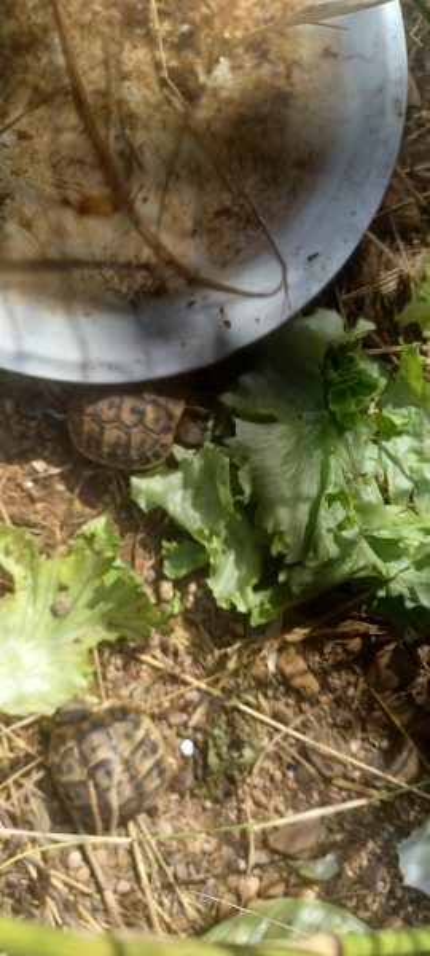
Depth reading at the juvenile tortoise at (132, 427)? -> 66.5 cm
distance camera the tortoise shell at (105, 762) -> 65.6 cm
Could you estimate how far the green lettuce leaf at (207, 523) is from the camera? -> 66.7 cm
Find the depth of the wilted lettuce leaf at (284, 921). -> 64.3 cm
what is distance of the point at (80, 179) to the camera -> 65.4 cm
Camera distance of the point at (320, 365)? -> 67.0 cm
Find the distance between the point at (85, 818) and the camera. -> 65.2 cm
